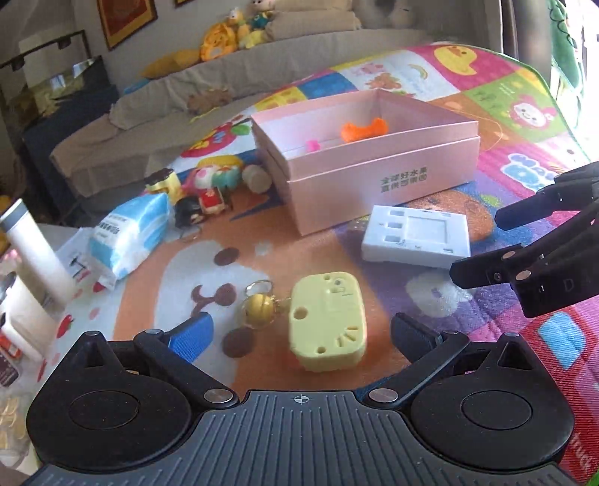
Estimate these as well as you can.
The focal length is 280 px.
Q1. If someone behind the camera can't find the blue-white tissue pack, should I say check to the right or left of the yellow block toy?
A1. left

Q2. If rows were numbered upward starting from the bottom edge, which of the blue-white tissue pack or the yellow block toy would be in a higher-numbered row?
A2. the blue-white tissue pack

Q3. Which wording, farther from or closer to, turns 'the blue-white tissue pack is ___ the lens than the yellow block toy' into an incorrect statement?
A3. closer to

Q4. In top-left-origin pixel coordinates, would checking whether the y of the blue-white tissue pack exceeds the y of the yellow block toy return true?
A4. no

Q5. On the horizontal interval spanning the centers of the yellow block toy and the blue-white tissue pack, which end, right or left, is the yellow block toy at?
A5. right

